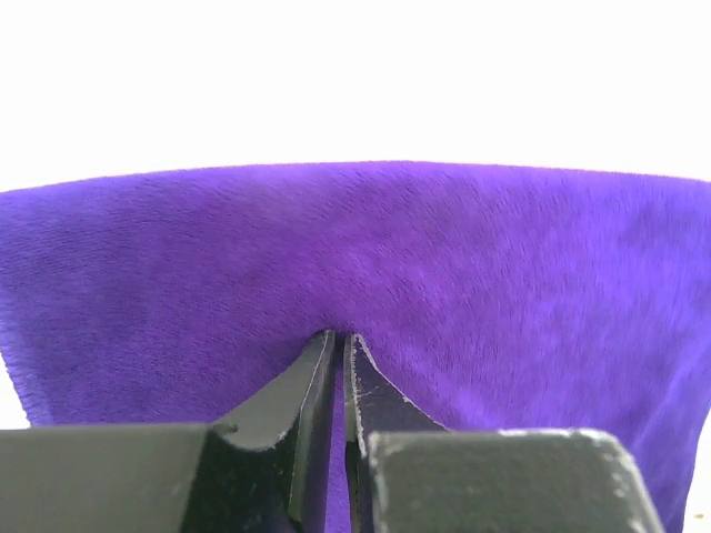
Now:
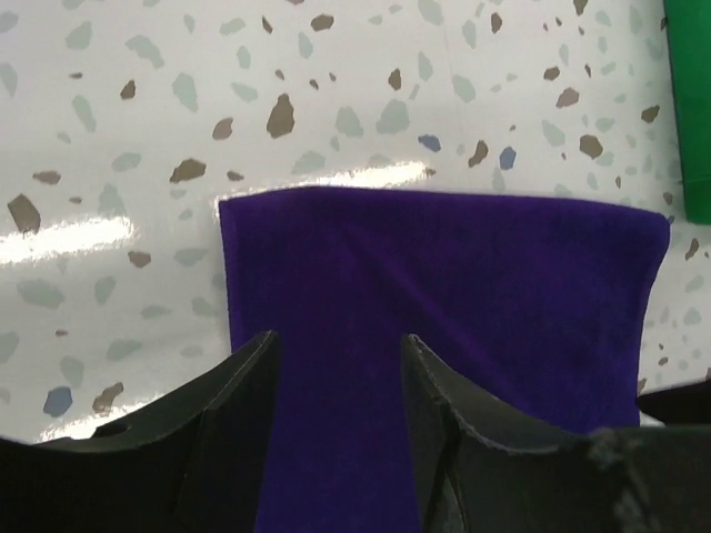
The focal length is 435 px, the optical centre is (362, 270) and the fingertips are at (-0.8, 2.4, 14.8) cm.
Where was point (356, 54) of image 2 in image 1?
out of view
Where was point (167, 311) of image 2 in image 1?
out of view
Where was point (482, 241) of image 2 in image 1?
[518, 248]
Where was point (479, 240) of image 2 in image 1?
[513, 246]
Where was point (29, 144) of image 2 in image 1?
out of view
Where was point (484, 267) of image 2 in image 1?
[516, 288]
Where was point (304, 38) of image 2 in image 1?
out of view
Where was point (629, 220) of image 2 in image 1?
out of view
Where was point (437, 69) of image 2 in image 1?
out of view
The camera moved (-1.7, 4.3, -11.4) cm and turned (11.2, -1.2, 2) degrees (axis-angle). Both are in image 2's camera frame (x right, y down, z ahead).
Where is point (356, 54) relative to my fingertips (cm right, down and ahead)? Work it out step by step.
In image 1: out of view, so can't triangulate
Depth ~ 25.1 cm
Right of the camera = (x - centre x) * depth / focal length = (356 - 362) * 25.1 / 435 = -0.3 cm
Down from the camera = (y - centre y) * depth / focal length = (54 - 270) * 25.1 / 435 = -12.5 cm
From the fingertips = (right, down, depth) - fingertips = (-0.3, -12.5, 25.1) - (-0.8, 2.4, 14.8) = (0.5, -14.9, 10.3) cm
Is that point where the fingertips would close? no
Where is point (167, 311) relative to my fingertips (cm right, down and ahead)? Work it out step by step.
In image 1: out of view, so can't triangulate
Depth ~ 22.9 cm
Right of the camera = (x - centre x) * depth / focal length = (167 - 362) * 22.9 / 435 = -10.3 cm
Down from the camera = (y - centre y) * depth / focal length = (311 - 270) * 22.9 / 435 = 2.2 cm
From the fingertips = (right, down, depth) - fingertips = (-10.3, 2.2, 22.9) - (-0.8, 2.4, 14.8) = (-9.5, -0.2, 8.1) cm
Is that point where the fingertips would close? no
